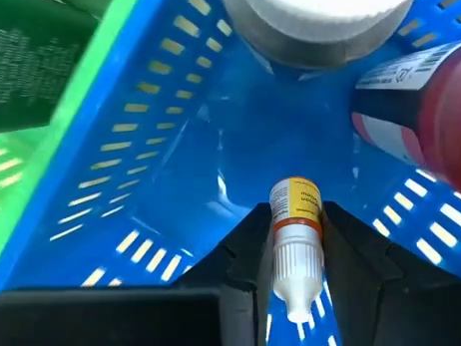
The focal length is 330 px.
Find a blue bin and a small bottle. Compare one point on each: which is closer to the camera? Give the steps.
Blue bin: pixel (195, 128), depth ~ 13.8 cm
Small bottle: pixel (294, 196), depth ~ 10.2 cm
Comparison: 10.2 < 13.8
Closer: small bottle
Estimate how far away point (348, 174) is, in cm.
14.0
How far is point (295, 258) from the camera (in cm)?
8.7
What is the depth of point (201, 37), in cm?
10.2
